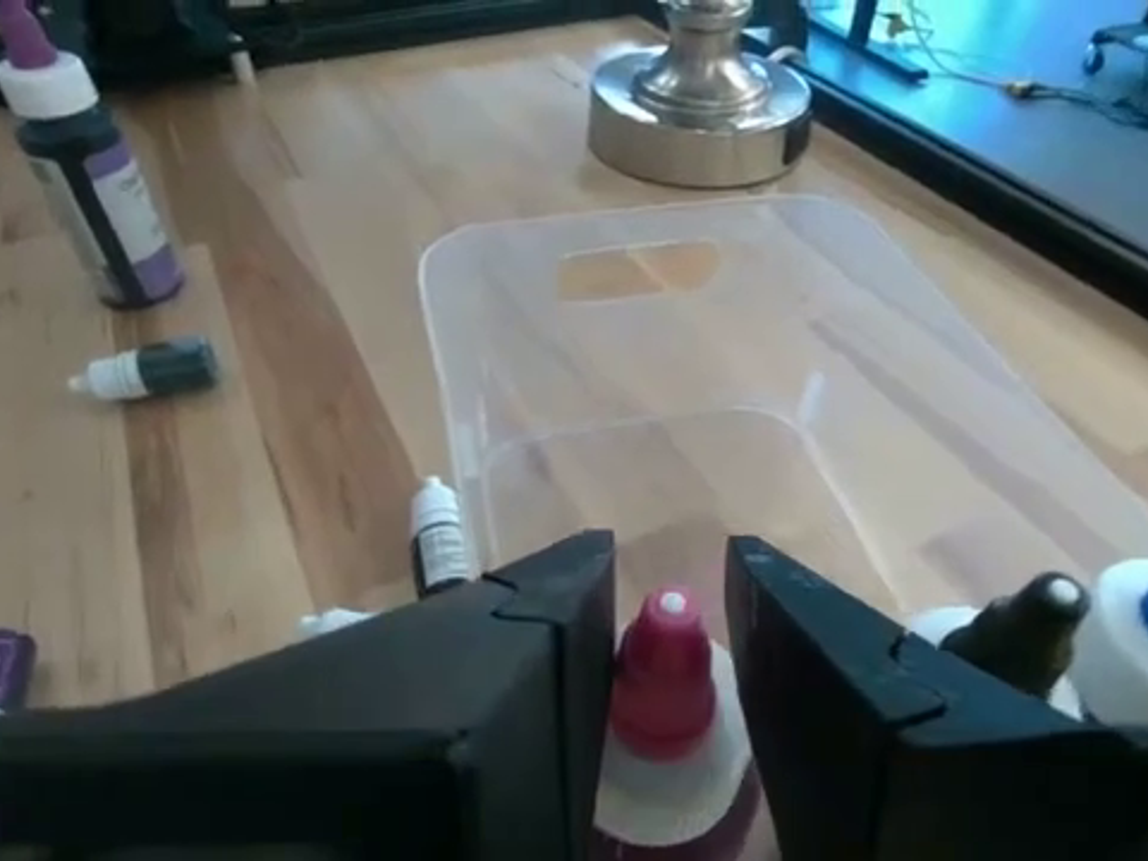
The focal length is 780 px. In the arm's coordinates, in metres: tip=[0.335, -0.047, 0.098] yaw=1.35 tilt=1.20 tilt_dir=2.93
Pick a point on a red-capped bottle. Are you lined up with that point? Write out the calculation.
Red-capped bottle: at (661, 658)
Where the gripper would land if it went straight down: (665, 855)
Gap right in the picture ~ -0.004 m
Gap up in the picture ~ -0.020 m (as if seen from straight overhead; perspective puts the point's pixel above the landing spot)
Picture right, in the arm's axes = (cos(yaw), sin(yaw)) = (cos(1.35), sin(1.35)) = (0.219, 0.976)
Picture up, in the arm's axes = (-sin(yaw), cos(yaw)) = (-0.976, 0.219)
Move = gap right * picture right + gap up * picture up = -0.004 * (0.219, 0.976) + (-0.020) * (-0.976, 0.219) = (0.019, -0.008) m
Target = tip + move = (0.335, -0.047) + (0.019, -0.008) = (0.354, -0.055) m
Distance to move = sqrt(0.019**2 + (-0.008)**2) = 0.021 m
Lined up (within 0.02 m)? 0.021 >= 0.02, so no
